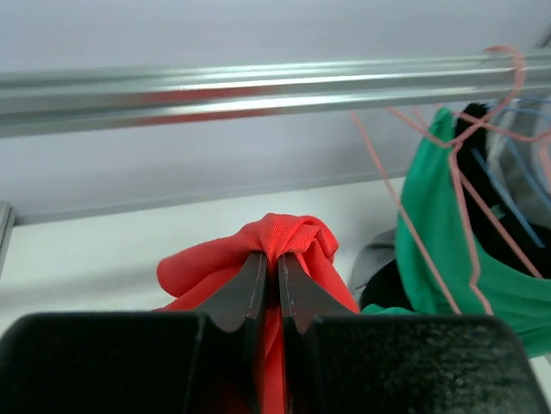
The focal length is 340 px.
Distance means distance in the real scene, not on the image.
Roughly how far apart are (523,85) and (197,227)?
24.30 inches

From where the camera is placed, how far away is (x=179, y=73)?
236 mm

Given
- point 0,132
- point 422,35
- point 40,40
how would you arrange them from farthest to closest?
1. point 422,35
2. point 40,40
3. point 0,132

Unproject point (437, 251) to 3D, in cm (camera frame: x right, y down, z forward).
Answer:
(26.5, 7.3, 54.7)

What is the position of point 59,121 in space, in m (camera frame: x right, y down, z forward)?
(-0.144, -0.057, 0.225)

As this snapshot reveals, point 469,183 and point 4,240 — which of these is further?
point 4,240

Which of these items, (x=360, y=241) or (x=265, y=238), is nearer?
(x=265, y=238)

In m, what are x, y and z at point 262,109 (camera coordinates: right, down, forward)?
(-0.010, -0.073, 0.254)

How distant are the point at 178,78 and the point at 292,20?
14.37 inches

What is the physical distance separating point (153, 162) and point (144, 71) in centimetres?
48.9

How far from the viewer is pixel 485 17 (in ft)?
1.954

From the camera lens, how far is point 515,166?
547mm

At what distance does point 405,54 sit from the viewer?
2.044 ft

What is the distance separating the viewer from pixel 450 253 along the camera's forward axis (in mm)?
521

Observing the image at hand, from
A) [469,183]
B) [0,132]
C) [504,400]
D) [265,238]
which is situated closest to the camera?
[504,400]

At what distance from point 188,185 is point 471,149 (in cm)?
56.5

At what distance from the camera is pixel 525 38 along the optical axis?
2.144 ft

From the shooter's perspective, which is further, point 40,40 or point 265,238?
point 40,40

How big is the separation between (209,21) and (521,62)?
0.401 m

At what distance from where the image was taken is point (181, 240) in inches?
28.44

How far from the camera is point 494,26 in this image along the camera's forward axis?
0.615 metres

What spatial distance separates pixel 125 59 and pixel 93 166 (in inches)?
9.84

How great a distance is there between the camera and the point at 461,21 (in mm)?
594
